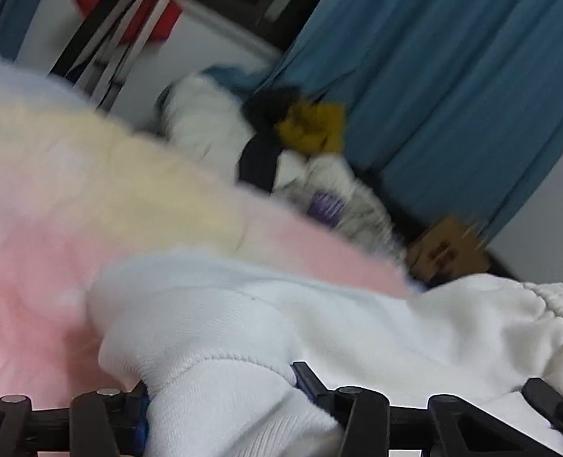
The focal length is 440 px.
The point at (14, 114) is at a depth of 0.46 meters.
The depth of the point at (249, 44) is 1.61 meters.
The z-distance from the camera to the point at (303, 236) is 0.69 meters.
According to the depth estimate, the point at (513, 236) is 1.98 meters from the camera.
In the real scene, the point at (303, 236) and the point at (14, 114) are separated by 0.46 meters, point to point.
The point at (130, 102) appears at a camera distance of 1.62 meters.
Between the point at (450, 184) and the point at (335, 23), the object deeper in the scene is the point at (450, 184).
